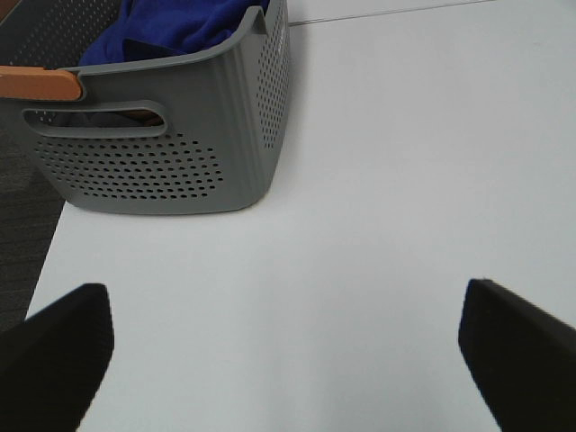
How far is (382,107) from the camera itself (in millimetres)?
546

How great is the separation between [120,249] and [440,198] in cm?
32.6

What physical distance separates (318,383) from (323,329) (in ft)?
0.143

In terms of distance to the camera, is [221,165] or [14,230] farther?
[14,230]

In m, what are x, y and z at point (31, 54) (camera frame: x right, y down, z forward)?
(-0.264, -0.147, 0.464)

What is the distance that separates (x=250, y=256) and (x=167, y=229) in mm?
96

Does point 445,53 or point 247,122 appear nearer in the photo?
point 247,122

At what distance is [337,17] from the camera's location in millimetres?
696

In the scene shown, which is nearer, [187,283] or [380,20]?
[187,283]

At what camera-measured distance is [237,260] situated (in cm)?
42.6

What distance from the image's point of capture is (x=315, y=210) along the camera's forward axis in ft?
1.494

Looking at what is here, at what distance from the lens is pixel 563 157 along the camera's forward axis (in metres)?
0.465

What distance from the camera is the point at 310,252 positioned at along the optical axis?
0.423m

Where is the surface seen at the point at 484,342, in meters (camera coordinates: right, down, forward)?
(0.048, 0.036, 0.109)

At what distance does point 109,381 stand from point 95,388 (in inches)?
11.43

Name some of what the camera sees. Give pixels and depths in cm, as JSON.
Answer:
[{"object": "grey perforated basket", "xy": [179, 163], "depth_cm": 39.7}, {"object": "royal-blue towel", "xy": [175, 26], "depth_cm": 55.3}, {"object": "orange-brown handle", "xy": [40, 83], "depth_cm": 32.2}]

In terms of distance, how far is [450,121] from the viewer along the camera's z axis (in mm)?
519

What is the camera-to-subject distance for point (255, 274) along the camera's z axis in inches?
16.30
